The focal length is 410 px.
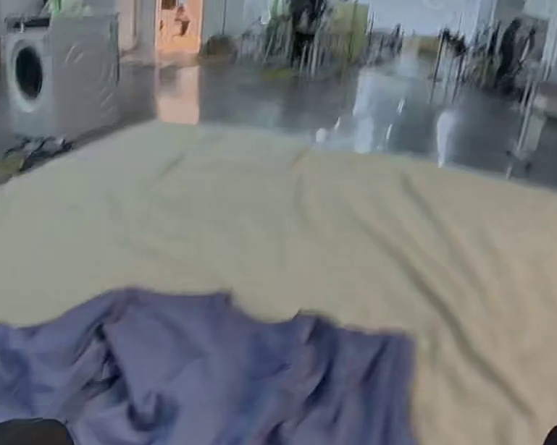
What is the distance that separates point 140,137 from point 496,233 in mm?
953

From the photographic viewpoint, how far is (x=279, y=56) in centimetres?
639.2

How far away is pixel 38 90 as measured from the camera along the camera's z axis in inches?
90.56

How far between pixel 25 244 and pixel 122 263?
0.618 ft

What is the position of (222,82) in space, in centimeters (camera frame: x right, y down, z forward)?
(-68.4, -168.3, 475.3)

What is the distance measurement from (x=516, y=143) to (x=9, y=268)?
4.028 metres

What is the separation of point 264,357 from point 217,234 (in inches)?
11.09

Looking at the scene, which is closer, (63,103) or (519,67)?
(63,103)

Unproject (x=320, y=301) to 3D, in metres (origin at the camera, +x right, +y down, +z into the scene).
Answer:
(0.055, 0.104, 0.536)

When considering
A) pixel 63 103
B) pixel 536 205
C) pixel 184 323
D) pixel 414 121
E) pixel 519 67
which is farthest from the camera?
pixel 519 67

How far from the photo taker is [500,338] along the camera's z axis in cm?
47.9

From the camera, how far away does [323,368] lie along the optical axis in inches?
16.81

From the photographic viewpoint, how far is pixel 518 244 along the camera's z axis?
0.722m

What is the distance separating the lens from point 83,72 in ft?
7.586

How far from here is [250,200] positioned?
80.2cm

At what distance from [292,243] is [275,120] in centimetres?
289.6

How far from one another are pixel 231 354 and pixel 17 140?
9.284ft

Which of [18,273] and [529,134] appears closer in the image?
[18,273]

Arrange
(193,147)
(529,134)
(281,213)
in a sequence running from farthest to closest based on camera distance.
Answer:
1. (529,134)
2. (193,147)
3. (281,213)

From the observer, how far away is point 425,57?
6918mm

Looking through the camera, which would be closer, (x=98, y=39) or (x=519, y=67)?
(x=98, y=39)

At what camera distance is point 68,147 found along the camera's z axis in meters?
2.314

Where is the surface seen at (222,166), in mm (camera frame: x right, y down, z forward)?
(-133, -132, 957)
